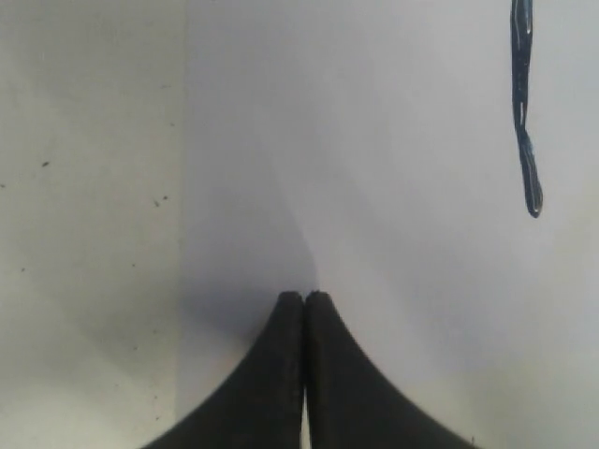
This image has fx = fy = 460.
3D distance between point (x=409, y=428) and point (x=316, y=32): 9.6 cm
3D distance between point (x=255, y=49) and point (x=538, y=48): 9.9 cm
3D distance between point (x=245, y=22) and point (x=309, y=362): 8.1 cm
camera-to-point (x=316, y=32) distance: 12.2 cm
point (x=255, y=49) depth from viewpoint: 11.6 cm
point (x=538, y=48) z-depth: 15.5 cm
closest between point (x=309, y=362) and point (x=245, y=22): Point (x=309, y=362)
